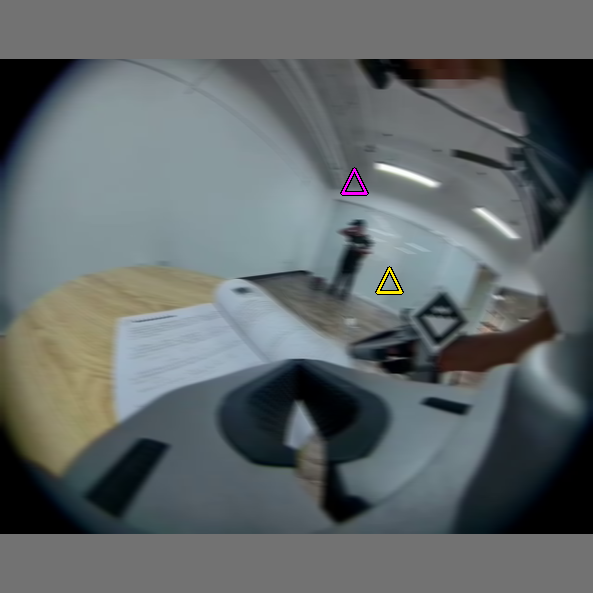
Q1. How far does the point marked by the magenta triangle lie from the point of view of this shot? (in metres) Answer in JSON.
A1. {"value_m": 2.99}

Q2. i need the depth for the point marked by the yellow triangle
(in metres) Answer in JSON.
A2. {"value_m": 3.17}

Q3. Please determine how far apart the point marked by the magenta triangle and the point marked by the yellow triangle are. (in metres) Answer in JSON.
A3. {"value_m": 2.77}

